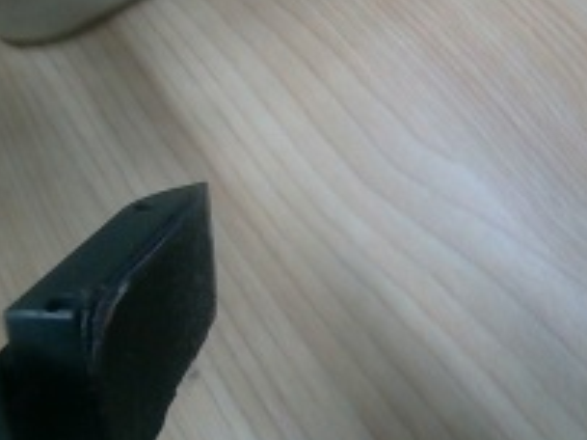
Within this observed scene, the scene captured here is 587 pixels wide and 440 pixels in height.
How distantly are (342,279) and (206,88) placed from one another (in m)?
0.08

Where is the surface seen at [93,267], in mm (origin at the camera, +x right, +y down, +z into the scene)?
(-22, 5, 74)

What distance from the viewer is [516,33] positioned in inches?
6.77

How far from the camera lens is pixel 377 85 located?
175 millimetres

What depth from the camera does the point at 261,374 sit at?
0.468 ft

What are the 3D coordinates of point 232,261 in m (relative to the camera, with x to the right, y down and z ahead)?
(-0.014, 0.010, 0.159)

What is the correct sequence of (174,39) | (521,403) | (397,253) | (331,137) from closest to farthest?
(521,403), (397,253), (331,137), (174,39)

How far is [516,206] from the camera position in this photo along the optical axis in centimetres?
14.6

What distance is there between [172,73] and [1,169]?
0.06m

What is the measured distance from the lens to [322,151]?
168 millimetres

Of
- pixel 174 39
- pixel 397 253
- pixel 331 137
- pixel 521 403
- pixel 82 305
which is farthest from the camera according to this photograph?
pixel 174 39

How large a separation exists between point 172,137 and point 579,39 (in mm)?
119

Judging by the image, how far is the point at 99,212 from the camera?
0.18m

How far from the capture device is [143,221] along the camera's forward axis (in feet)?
0.28

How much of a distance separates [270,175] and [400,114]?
0.127 ft

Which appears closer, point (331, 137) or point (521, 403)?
point (521, 403)

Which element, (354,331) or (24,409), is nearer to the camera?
(24,409)

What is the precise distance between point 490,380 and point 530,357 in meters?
0.01

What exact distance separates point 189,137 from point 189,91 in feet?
0.06

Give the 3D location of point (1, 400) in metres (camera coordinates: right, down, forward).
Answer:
(-0.027, 0.017, 0.064)

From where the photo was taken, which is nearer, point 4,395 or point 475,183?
point 4,395

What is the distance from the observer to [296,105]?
0.585ft

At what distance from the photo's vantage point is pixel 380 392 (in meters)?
0.13
